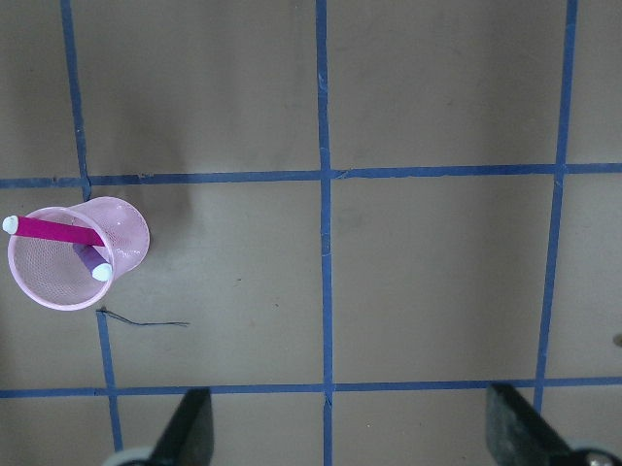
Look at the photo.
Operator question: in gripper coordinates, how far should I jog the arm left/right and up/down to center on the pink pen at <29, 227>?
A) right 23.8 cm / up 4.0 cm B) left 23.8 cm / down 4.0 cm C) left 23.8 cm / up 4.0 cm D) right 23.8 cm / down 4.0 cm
C) left 23.8 cm / up 4.0 cm
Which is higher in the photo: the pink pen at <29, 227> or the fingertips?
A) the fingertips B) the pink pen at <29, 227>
B) the pink pen at <29, 227>
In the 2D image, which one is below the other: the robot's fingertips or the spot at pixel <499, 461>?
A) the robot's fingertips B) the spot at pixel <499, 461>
B) the spot at pixel <499, 461>
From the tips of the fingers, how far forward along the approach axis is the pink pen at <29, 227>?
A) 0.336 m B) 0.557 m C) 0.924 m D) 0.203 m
D) 0.203 m
